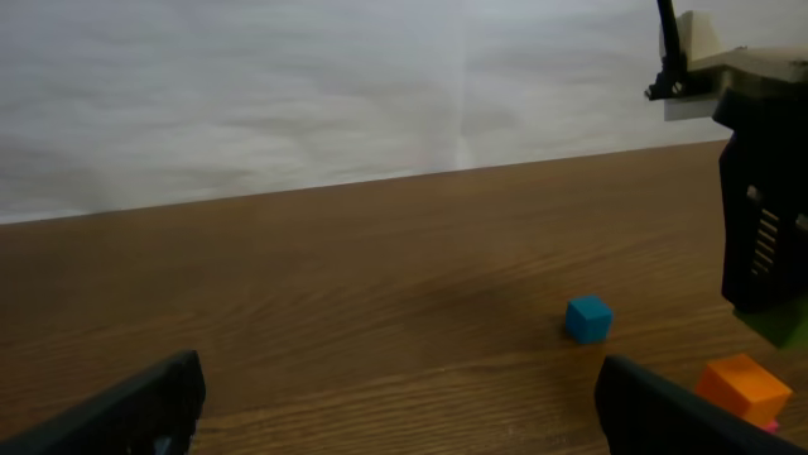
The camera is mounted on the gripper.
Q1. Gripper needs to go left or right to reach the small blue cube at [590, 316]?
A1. Right

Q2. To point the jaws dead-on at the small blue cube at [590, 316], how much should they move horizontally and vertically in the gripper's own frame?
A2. Right by 14.6 cm and down by 13.8 cm

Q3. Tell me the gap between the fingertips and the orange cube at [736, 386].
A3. 22.7 cm

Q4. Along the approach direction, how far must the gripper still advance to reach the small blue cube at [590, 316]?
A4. 20.4 cm

